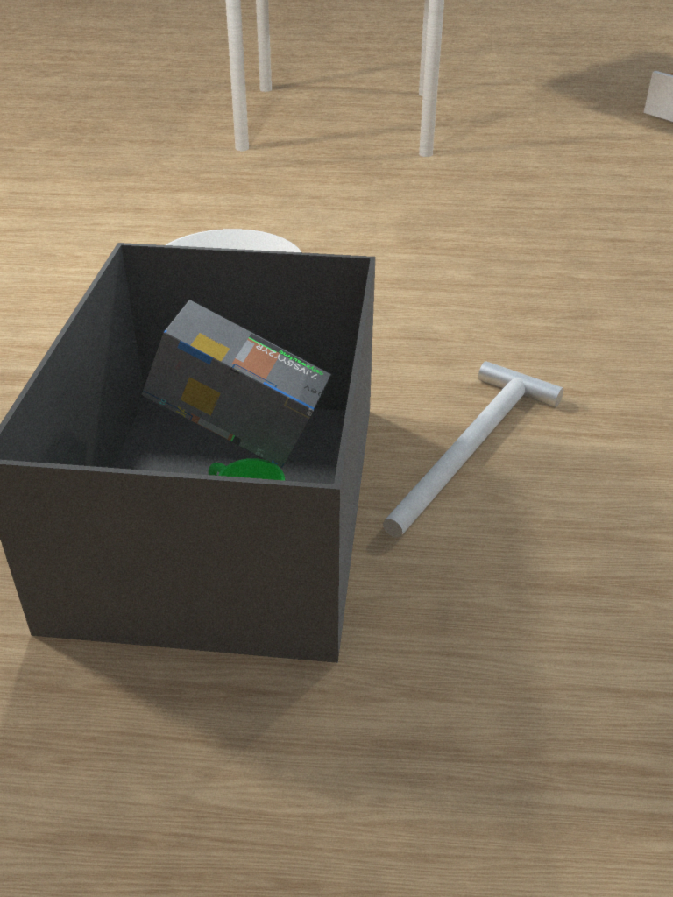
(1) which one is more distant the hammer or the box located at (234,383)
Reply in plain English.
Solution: It's the hammer.
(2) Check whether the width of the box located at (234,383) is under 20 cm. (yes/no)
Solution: Yes.
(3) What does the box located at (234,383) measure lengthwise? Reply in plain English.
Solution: Somewhere around 16.5 cm.
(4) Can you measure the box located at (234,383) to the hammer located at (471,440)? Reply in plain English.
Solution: Somewhere around 32.5 cm.
